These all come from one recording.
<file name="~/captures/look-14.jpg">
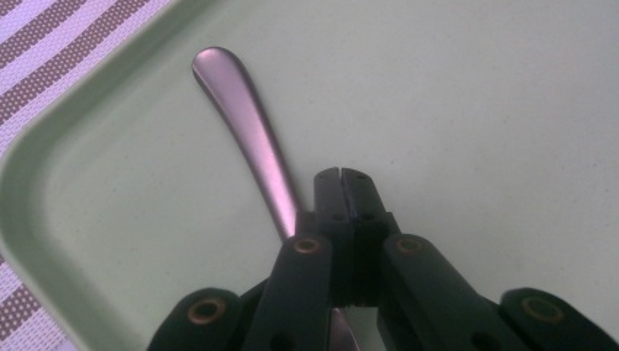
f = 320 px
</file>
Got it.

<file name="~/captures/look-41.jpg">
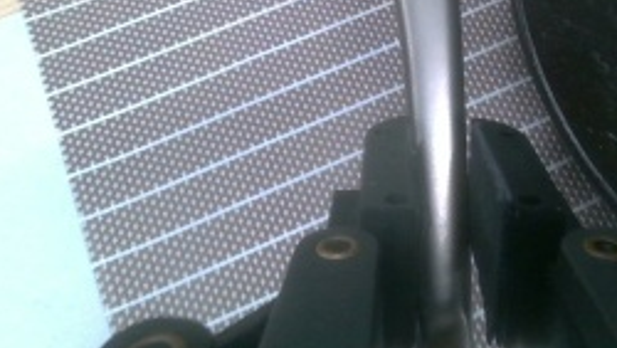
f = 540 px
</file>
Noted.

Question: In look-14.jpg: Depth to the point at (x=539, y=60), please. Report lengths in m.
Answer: Around 0.129 m

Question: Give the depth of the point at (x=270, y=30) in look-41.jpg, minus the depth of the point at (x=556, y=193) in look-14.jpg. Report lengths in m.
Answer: 0.039 m

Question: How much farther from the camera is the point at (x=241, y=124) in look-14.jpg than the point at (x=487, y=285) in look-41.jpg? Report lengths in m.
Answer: 0.039 m

